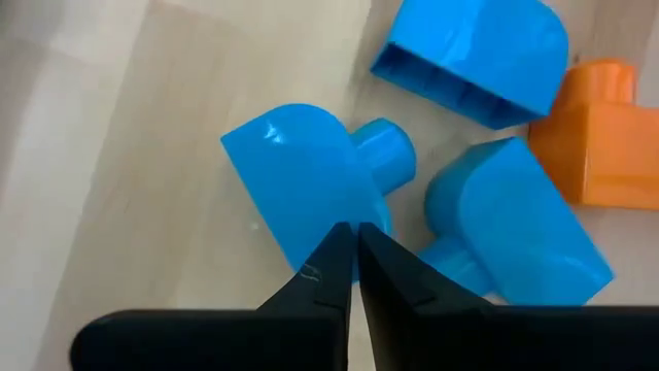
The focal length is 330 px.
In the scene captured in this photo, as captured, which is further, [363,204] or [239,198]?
[239,198]

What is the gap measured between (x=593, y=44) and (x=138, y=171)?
8.26 inches

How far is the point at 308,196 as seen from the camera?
10.9 centimetres

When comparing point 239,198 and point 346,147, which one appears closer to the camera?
point 346,147

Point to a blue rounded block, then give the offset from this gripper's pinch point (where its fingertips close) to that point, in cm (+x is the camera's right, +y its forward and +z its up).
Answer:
(330, 210), offset (-1.0, 0.1, 0.9)

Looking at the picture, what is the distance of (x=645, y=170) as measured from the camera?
0.400 feet

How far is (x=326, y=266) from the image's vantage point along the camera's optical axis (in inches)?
2.91

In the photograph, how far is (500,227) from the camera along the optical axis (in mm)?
117

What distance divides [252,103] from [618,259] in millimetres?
182

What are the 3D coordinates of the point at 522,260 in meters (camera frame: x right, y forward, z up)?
(0.069, 0.118, -0.027)

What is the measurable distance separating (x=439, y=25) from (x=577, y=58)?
0.085 m

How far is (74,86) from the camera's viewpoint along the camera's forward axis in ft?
0.440

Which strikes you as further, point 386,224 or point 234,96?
point 234,96

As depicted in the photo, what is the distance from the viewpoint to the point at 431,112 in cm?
14.7

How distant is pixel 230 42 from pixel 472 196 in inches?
4.46

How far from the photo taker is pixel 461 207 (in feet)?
0.385

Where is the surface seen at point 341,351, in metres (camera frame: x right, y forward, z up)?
(0.001, 0.036, -0.018)

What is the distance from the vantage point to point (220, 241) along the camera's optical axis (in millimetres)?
140
